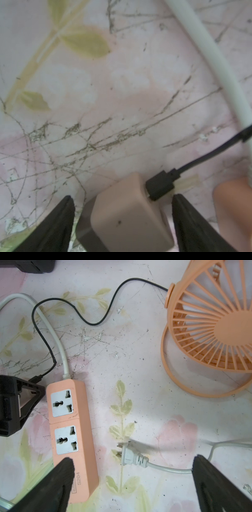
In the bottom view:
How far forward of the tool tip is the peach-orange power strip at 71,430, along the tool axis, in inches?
3.6
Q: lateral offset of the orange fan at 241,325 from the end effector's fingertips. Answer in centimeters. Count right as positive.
+9.4
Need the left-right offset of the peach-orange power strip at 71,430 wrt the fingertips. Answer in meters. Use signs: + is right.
-0.089
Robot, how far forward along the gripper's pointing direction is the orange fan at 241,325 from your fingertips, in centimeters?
6.7
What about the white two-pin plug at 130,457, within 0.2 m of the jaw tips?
Yes
